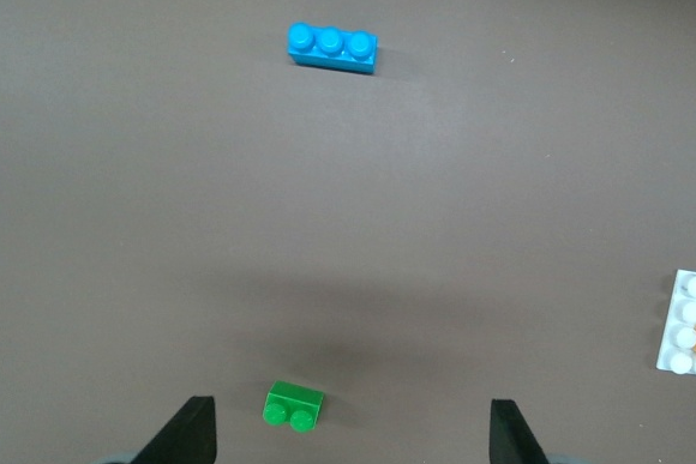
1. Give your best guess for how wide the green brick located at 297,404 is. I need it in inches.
I'd put it at 1.6 inches.
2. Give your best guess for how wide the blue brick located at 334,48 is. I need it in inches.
I'd put it at 1.7 inches.
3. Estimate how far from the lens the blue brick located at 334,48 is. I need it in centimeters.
Around 49.9 centimeters.
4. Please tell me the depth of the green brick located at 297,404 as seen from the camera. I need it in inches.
Somewhere near 21.3 inches.
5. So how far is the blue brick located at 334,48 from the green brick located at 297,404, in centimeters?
About 40.4 centimeters.
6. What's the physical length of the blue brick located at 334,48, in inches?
Estimated 3.7 inches.
